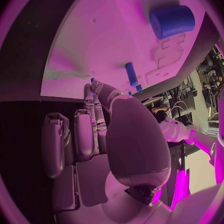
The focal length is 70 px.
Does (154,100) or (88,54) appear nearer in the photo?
(88,54)

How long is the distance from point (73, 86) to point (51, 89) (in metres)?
0.059

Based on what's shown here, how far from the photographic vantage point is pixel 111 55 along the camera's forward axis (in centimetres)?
11.3

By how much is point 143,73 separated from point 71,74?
0.653ft

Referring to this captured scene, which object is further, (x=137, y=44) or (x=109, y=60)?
(x=109, y=60)

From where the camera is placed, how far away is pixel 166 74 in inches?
8.27

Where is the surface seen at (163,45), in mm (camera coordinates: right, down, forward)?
(93, -97, 87)

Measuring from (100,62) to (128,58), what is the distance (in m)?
0.058

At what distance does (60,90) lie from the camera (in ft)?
0.532

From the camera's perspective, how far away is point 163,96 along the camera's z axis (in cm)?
135.9

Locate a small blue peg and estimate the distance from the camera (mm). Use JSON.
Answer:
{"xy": [130, 73], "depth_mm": 124}

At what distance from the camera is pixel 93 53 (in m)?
0.100

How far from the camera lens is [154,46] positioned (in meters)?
0.102

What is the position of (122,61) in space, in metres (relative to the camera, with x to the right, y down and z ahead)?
(0.021, -0.086, 0.135)

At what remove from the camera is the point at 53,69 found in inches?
3.65

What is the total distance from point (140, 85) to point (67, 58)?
0.249 metres

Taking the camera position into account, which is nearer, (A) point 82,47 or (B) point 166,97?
(A) point 82,47

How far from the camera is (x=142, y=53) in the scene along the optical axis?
4.68 inches
